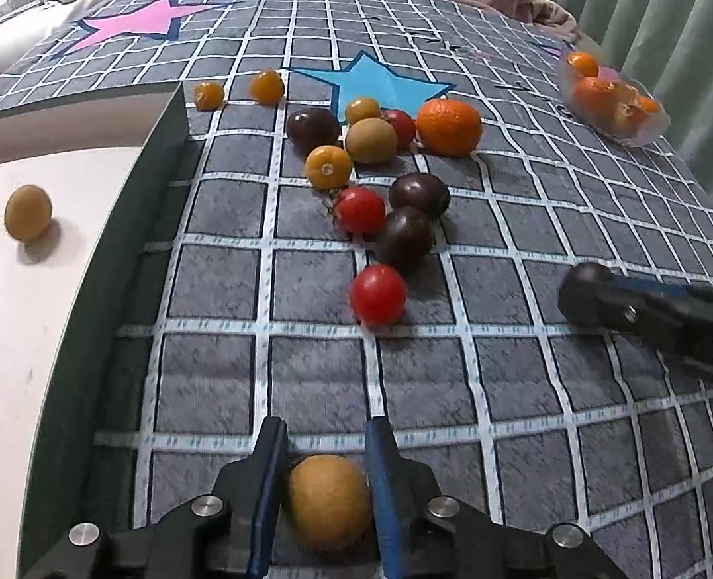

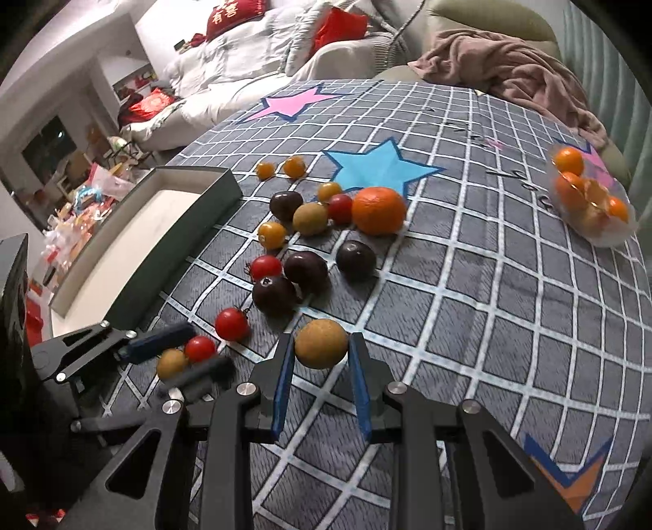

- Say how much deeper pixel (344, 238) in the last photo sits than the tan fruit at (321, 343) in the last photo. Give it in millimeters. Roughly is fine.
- 76 mm
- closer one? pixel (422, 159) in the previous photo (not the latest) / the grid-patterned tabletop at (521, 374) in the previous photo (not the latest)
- the grid-patterned tabletop at (521, 374) in the previous photo (not the latest)
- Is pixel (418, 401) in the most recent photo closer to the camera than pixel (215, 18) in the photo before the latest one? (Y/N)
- Y
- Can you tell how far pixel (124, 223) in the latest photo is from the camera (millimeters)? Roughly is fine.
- 297 mm
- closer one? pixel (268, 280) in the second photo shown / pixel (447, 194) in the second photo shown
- pixel (268, 280) in the second photo shown
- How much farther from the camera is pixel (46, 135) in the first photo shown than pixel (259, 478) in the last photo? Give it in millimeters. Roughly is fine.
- 80 mm
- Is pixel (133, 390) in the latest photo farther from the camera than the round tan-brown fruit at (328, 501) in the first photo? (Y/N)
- Y
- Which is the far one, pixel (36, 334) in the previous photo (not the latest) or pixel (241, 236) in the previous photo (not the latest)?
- pixel (241, 236) in the previous photo (not the latest)
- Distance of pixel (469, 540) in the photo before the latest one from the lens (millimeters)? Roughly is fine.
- 62 mm
